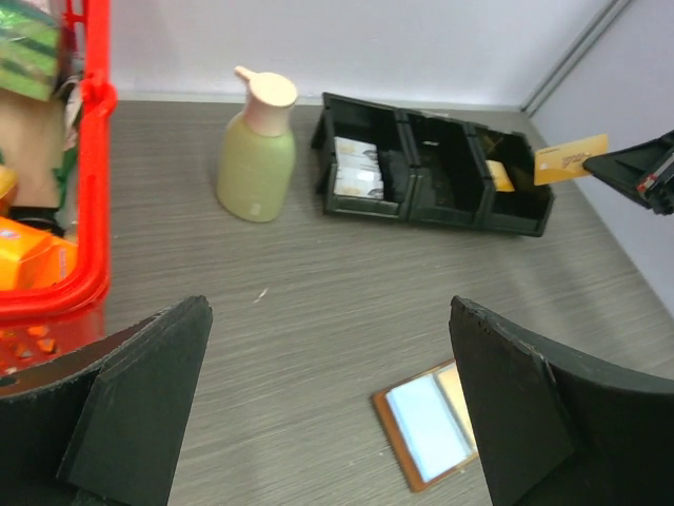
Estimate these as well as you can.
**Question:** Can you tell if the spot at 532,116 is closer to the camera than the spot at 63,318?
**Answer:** no

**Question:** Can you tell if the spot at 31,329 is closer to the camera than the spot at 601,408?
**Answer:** no

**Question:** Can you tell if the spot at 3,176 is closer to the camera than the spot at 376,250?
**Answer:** yes

